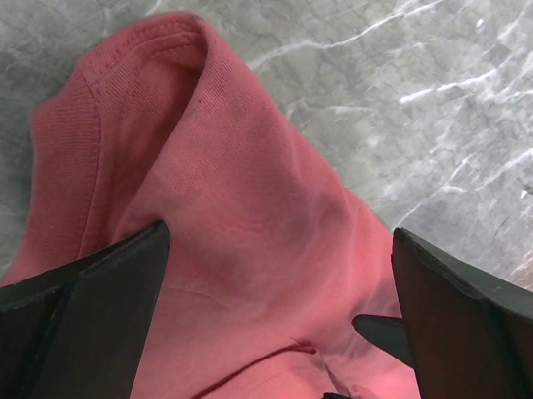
depth at the red cloth at column 162, row 129:
5in
